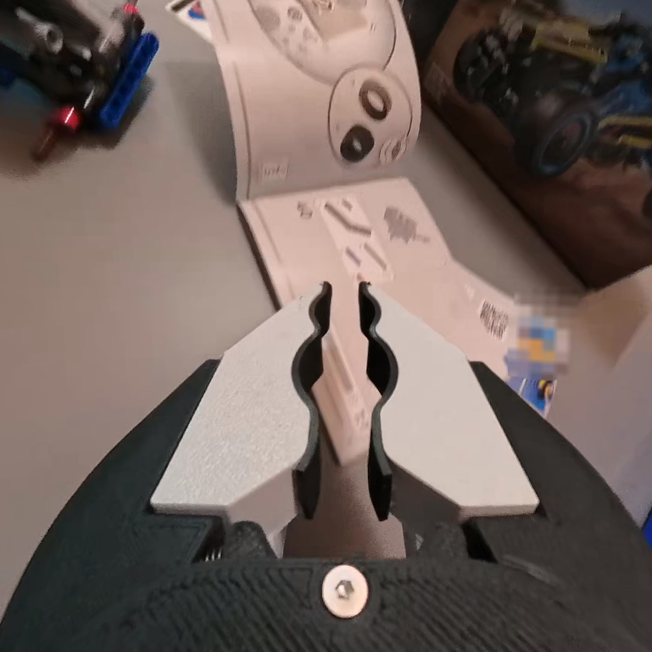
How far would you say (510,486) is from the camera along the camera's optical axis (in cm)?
6.5

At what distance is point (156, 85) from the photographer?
208mm

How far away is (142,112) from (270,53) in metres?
0.074

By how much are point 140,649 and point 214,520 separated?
1.8 cm

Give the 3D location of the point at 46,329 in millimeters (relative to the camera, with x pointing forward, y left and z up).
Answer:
(157, 108, -1)

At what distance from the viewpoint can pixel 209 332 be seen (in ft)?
0.571

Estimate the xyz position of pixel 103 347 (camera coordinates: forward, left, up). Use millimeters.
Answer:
(161, 88, -8)

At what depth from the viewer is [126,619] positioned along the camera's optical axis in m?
0.049

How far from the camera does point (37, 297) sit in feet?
0.524

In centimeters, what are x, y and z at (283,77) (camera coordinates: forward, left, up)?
(17.7, 1.9, 11.4)

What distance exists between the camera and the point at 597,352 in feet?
0.792

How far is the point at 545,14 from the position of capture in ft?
0.628

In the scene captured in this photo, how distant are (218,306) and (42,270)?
0.069 metres

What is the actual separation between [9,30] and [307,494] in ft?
0.628

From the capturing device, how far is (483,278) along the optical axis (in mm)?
231

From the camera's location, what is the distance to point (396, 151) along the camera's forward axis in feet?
0.717
